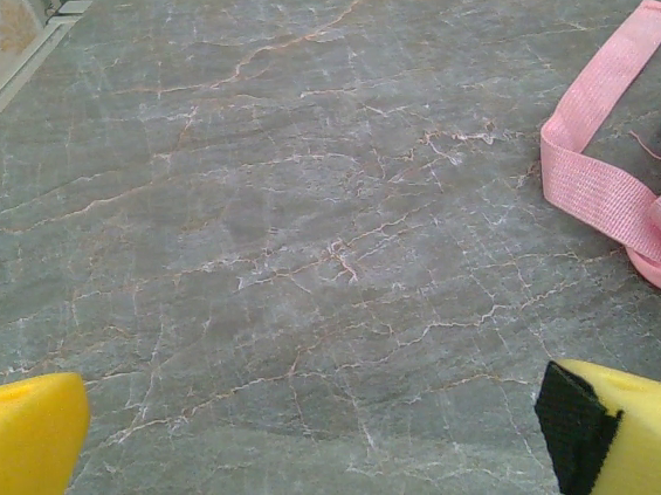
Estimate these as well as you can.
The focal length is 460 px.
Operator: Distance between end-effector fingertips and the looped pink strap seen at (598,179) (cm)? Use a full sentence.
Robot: From the end effector fingertips to the looped pink strap seen at (598,179) it is 16.2 cm.
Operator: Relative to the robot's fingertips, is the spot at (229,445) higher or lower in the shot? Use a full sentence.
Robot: In the shot, the spot at (229,445) appears lower than the robot's fingertips.
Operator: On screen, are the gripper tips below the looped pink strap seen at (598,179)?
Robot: Yes.
